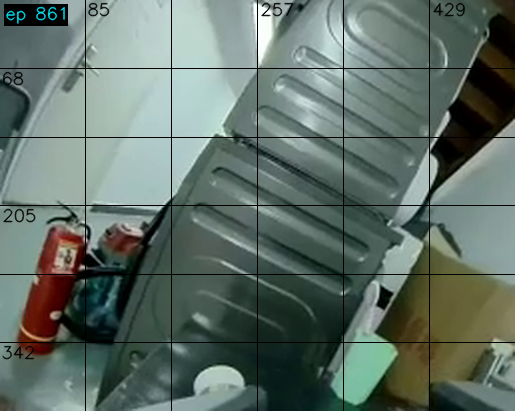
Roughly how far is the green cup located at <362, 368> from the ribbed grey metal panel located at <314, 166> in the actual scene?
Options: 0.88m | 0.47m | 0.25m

0.47m

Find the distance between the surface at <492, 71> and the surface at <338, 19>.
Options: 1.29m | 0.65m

1.29m

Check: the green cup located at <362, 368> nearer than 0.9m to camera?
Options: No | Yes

Yes

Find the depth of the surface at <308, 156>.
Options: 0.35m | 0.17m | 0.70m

0.70m

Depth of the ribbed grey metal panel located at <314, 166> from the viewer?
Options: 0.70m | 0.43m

0.70m

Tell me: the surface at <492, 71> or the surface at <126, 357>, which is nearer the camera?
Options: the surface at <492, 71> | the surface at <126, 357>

the surface at <126, 357>

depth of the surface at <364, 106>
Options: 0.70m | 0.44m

0.70m

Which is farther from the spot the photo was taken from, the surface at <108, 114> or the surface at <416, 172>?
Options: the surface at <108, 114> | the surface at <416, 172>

the surface at <108, 114>

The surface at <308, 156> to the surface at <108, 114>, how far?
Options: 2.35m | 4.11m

2.35m

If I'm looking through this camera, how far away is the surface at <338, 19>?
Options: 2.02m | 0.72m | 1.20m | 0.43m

0.72m

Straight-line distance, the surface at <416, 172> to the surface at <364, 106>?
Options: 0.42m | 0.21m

0.21m

